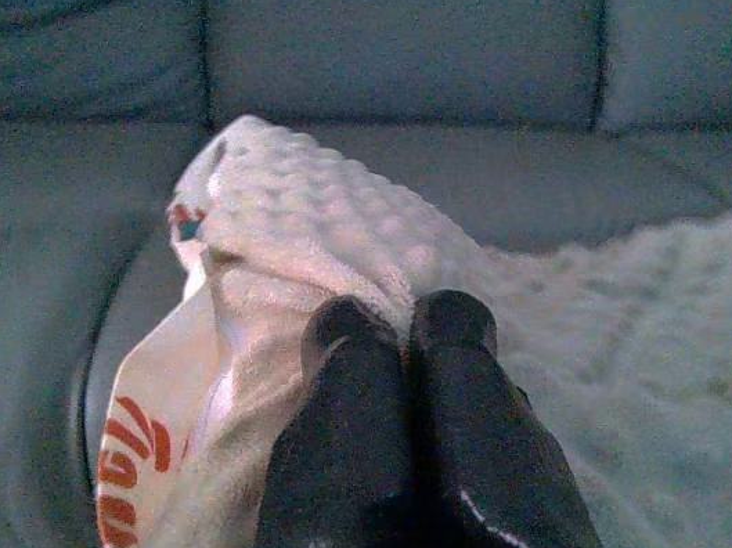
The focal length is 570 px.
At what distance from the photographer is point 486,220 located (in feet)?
1.630

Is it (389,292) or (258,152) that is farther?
(258,152)

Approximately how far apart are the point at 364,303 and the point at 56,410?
272 millimetres

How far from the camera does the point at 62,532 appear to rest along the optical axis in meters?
0.309

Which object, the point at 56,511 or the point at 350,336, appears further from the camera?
the point at 56,511

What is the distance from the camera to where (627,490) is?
0.287 feet

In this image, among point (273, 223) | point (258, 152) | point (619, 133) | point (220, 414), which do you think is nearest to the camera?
point (220, 414)

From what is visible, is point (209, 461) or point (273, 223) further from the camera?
point (273, 223)

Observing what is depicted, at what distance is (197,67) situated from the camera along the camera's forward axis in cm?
74.5

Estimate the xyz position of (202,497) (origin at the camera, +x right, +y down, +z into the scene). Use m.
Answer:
(-0.024, 0.033, 0.082)

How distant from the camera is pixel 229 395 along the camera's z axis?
0.105m

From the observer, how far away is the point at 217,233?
14.3 cm

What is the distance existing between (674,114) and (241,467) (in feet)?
2.809

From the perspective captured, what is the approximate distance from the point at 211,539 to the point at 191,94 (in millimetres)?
751

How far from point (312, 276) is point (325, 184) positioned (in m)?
0.061

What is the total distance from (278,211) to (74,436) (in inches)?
9.04

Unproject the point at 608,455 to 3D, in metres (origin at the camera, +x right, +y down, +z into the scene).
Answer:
(0.040, 0.030, 0.093)

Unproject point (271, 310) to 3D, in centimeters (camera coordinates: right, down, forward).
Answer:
(-1.9, 0.8, 11.7)

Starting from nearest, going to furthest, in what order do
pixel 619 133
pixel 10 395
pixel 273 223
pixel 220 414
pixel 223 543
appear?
pixel 223 543, pixel 220 414, pixel 273 223, pixel 10 395, pixel 619 133

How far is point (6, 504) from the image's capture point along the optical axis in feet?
0.972

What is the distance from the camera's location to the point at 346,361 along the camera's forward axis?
0.074 meters

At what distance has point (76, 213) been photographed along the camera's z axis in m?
0.476

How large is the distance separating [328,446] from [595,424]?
5.8 centimetres
